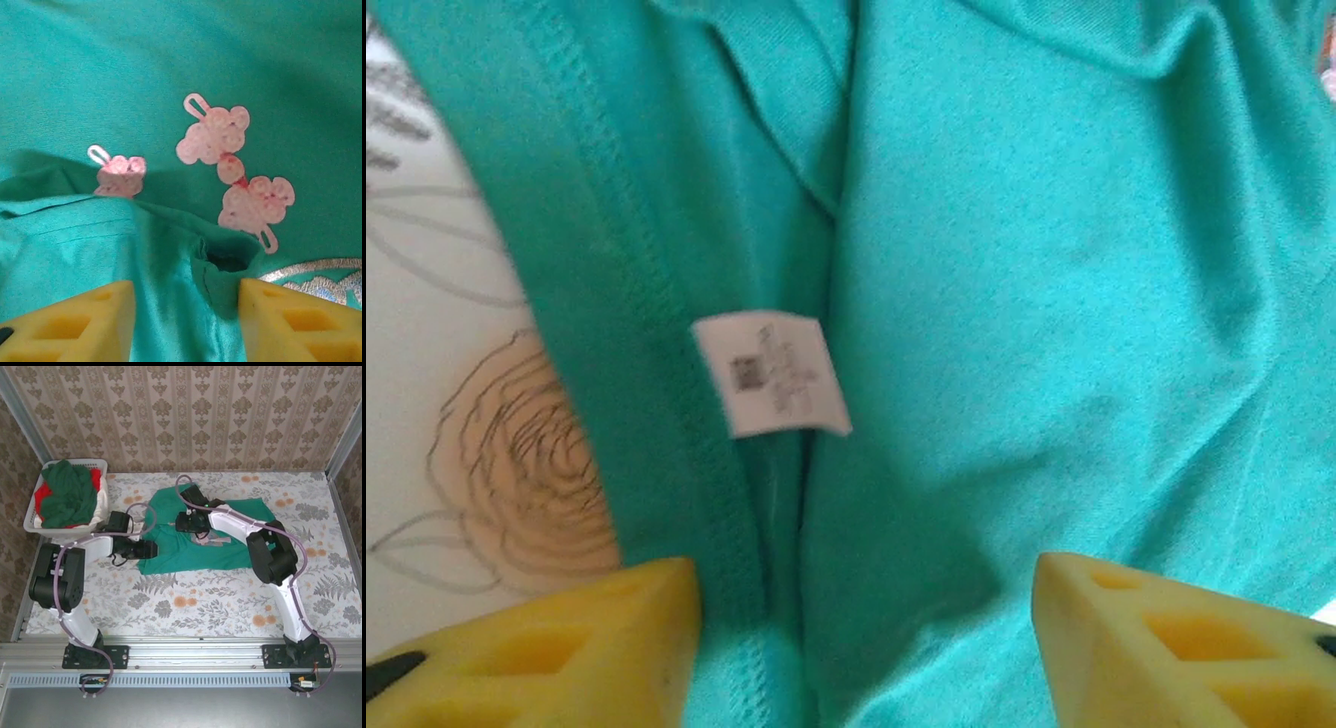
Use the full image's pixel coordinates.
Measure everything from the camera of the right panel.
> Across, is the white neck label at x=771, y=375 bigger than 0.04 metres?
No.
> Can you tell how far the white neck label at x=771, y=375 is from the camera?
9.7 centimetres.
